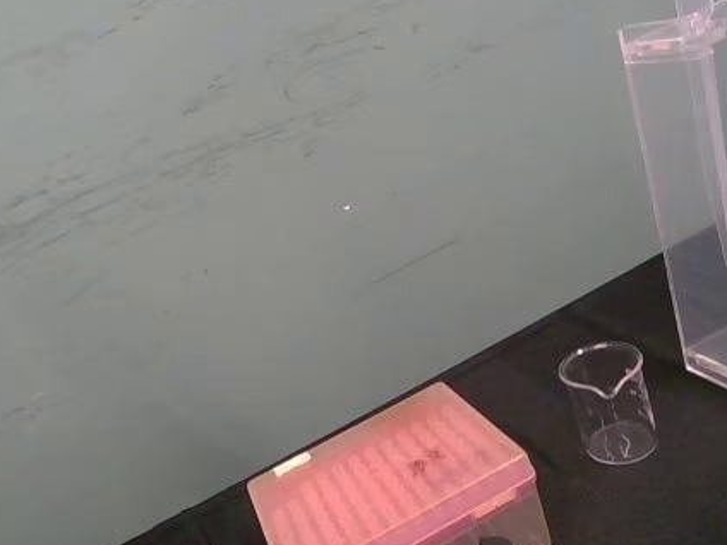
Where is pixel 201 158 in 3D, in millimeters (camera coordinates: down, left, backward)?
(-104, 149, -623)

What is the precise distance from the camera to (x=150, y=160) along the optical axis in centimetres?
60.6

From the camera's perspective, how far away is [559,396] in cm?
41.1

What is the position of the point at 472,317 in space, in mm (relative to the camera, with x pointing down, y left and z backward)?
(52, -121, -773)

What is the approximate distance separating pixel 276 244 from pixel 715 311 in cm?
41.8

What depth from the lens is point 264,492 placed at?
0.344m

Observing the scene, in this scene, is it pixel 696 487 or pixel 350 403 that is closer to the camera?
pixel 696 487

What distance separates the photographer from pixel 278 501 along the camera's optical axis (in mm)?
335

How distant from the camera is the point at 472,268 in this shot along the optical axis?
75.7 centimetres

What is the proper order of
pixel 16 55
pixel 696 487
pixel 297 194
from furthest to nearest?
1. pixel 297 194
2. pixel 16 55
3. pixel 696 487

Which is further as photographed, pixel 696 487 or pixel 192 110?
pixel 192 110

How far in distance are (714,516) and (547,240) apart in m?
0.514

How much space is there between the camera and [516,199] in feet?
2.484

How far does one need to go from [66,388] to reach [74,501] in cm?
12.7

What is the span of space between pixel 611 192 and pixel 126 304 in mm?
548

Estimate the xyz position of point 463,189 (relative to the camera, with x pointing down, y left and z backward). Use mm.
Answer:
(-87, -104, -730)

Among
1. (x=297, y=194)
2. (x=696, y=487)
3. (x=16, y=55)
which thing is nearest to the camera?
(x=696, y=487)

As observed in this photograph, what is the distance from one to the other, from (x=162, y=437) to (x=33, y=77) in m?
0.361

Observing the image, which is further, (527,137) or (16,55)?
(527,137)

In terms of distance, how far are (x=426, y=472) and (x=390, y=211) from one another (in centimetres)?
42.4

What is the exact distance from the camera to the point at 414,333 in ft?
2.470

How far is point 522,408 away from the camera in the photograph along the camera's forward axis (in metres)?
0.416

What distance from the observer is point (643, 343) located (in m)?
0.421
